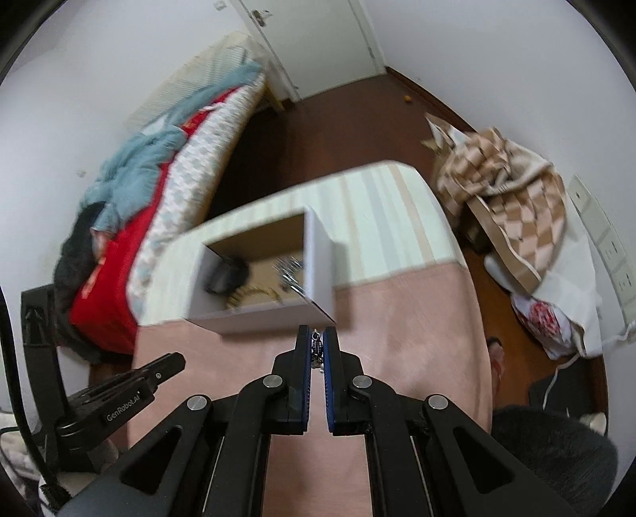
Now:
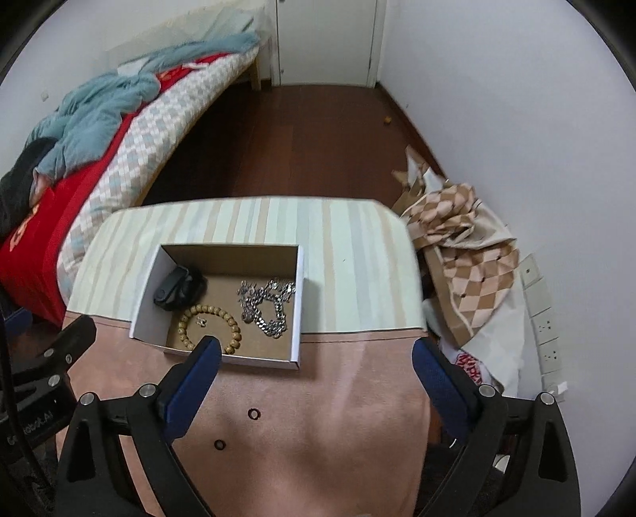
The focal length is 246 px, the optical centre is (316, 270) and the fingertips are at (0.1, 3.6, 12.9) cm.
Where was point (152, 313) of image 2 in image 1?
[204, 300]
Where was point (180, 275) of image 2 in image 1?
[225, 266]
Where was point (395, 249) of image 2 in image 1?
[410, 192]
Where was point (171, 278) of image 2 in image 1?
[219, 270]
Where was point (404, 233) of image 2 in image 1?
[417, 177]
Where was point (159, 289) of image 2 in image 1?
[209, 280]
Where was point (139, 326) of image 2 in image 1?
[193, 311]
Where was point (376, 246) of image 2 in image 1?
[392, 195]
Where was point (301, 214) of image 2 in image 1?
[321, 191]
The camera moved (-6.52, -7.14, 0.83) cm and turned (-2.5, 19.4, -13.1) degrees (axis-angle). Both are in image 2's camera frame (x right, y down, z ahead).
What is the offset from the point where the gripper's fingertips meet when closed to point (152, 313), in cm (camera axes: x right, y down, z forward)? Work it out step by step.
In image 1: (204, 300)
Lens distortion: too large to triangulate
Depth by eye ≈ 23.6 cm
Right of the camera ≈ -19.1 cm
Down from the camera ≈ 5.0 cm
Offset = (right, down, depth) - fingertips = (-19.1, 5.0, 23.6) - (0.1, 3.6, 12.9) = (-19.2, 1.4, 10.7) cm
Between the fingers? no
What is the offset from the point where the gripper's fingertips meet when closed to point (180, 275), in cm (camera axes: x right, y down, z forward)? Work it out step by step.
In image 1: (225, 266)
Lens distortion: too large to triangulate
Depth by eye ≈ 25.8 cm
Right of the camera ≈ -16.1 cm
Down from the camera ≈ 0.6 cm
Offset = (right, down, depth) - fingertips = (-16.1, 0.6, 25.8) - (0.1, 3.6, 12.9) = (-16.2, -3.0, 12.9) cm
Between the fingers? no
